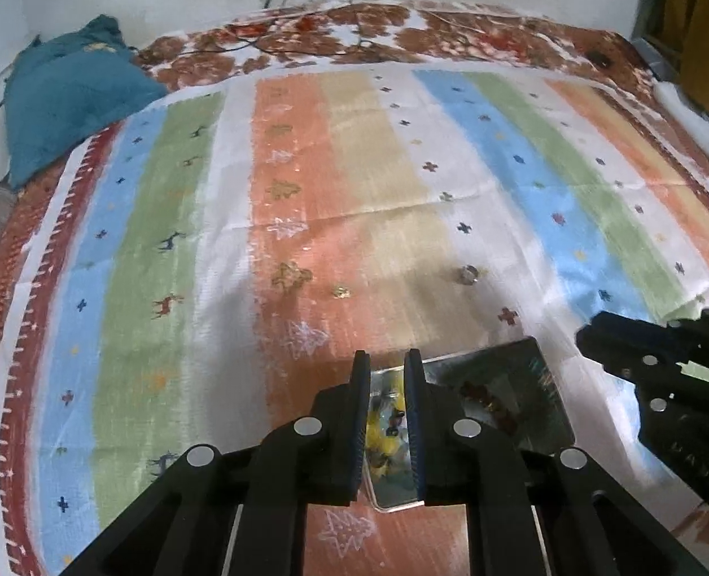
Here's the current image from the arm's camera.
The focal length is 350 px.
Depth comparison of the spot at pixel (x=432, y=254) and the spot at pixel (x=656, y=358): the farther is the spot at pixel (x=432, y=254).
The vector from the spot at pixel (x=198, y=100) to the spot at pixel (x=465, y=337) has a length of 62.4 cm.
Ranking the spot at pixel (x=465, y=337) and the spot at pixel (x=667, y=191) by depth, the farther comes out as the spot at pixel (x=667, y=191).
